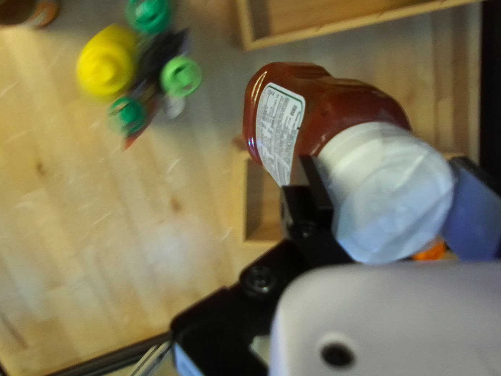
0.08m wide hole, the light green cap at (180,77) pass or not
yes
In this picture, how far from the camera is the light green cap at (180,77)?
0.318m
